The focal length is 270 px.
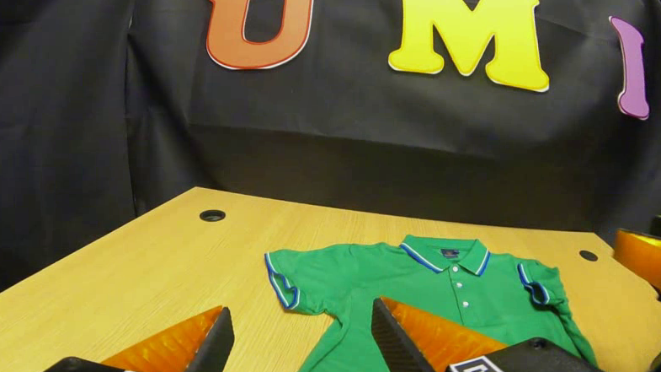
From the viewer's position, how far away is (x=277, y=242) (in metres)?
0.42

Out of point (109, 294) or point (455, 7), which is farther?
point (455, 7)

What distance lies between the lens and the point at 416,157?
1.636 feet

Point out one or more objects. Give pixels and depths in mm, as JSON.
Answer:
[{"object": "wooden table", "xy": [138, 275], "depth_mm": 284}, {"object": "green polo shirt", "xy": [433, 292], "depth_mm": 333}]

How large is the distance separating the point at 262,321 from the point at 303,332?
49 millimetres

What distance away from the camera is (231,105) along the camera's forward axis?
0.52m

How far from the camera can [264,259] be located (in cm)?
34.6

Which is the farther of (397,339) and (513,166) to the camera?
(513,166)

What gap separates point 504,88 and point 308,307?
1.801 feet

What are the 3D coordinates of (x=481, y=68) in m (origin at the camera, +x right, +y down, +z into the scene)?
(0.308, -0.254, 0.428)

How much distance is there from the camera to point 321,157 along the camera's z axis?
0.53m

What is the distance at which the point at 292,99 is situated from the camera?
50.2cm

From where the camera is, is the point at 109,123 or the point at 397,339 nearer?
the point at 397,339

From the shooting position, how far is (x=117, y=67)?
0.48 metres

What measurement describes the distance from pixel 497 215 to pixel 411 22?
1.597ft

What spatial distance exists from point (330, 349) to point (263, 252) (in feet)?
0.67

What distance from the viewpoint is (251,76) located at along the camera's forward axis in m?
0.50

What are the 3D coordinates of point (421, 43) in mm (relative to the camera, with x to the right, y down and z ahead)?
(186, -307, 435)
